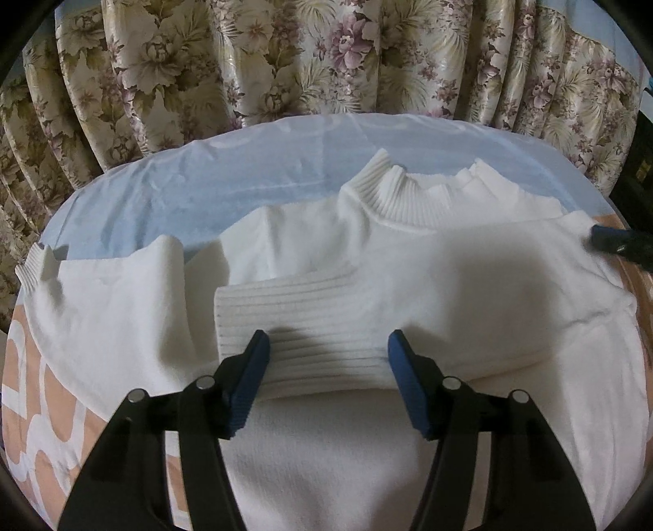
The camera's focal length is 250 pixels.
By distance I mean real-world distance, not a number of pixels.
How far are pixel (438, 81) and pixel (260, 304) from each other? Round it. 0.57 m
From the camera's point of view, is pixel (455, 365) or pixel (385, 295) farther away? Pixel (385, 295)
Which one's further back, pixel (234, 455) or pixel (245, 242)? Pixel (245, 242)
